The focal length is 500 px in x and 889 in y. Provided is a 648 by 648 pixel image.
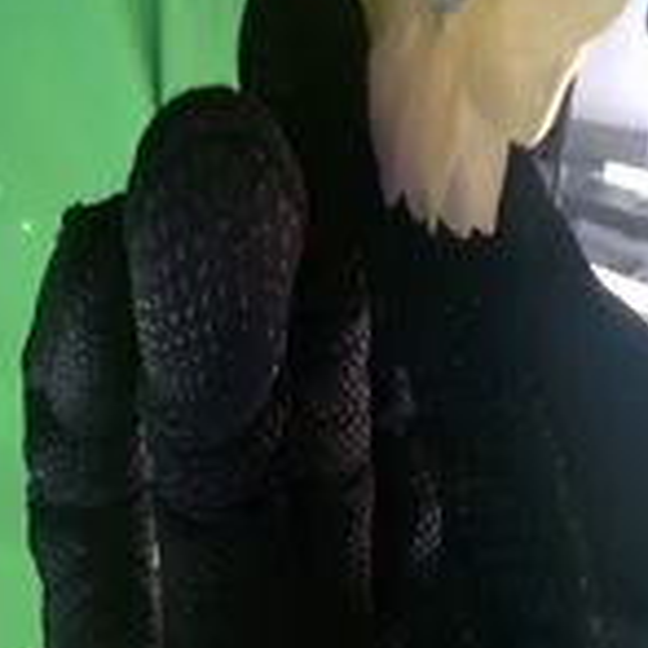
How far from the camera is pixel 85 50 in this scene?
995mm

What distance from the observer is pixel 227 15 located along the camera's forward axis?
1183 millimetres

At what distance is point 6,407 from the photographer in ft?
3.361

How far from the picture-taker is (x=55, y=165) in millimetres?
995

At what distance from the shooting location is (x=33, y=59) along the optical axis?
93.2 cm

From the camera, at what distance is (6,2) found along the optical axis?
2.903 ft

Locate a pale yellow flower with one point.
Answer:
(491, 37)

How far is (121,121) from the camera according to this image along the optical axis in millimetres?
1069

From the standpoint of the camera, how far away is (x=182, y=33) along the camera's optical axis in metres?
1.115

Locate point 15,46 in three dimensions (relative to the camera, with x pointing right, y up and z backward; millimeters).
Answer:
(-592, 301, -908)
